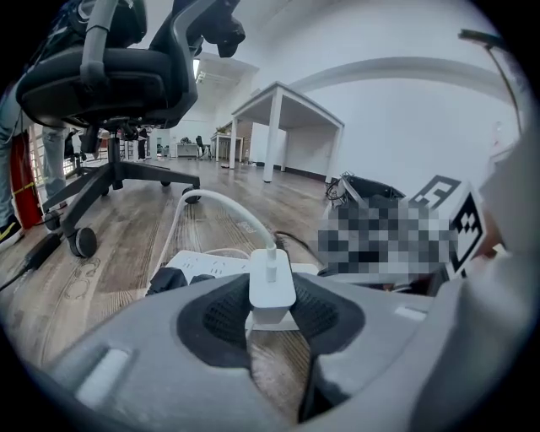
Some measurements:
So how far away from us is the white charger in this picture? Answer: 3.2 inches.
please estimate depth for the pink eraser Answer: Pink eraser not found.
